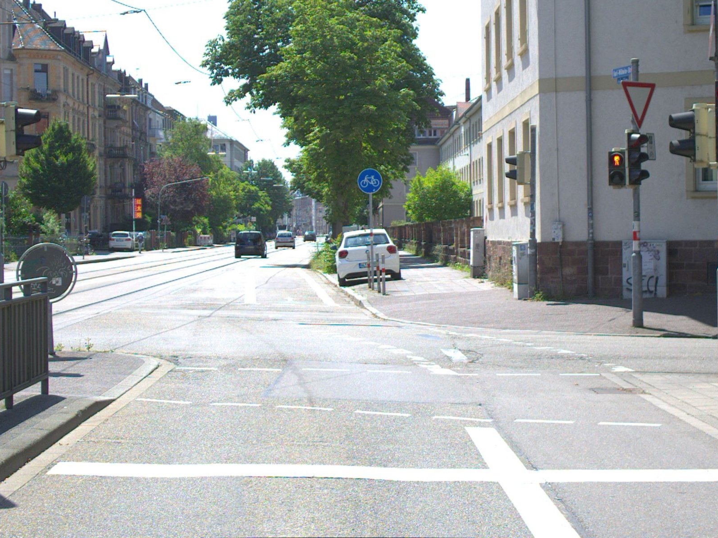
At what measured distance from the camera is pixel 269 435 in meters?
11.7

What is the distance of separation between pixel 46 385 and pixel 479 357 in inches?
292

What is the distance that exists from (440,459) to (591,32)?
753 inches

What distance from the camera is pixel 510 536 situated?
7.94 m

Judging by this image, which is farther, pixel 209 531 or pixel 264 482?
pixel 264 482

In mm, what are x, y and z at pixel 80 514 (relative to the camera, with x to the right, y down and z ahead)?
(-1510, 1321, 8315)

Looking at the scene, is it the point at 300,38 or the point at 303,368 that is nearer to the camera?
the point at 303,368

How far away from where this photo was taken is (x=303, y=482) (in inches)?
371

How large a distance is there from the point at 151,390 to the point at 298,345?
5.41m

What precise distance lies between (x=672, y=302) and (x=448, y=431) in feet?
52.3

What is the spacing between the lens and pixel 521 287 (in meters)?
33.6

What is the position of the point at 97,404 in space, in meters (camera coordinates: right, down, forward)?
(-2.18, 1.12, 12.78)

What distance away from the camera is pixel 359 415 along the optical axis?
515 inches

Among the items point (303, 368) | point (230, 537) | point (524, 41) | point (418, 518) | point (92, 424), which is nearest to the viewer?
point (230, 537)

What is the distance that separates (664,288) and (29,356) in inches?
694

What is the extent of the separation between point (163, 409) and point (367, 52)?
45666 millimetres

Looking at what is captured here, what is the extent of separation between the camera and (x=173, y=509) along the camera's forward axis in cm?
839

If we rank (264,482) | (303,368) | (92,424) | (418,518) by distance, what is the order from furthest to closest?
(303,368) > (92,424) > (264,482) > (418,518)

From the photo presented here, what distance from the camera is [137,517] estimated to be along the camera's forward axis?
826cm

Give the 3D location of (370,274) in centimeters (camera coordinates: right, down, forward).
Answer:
(30, 15, 4127)

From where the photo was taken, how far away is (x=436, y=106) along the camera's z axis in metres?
69.0

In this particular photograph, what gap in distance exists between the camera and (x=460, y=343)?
2116 cm
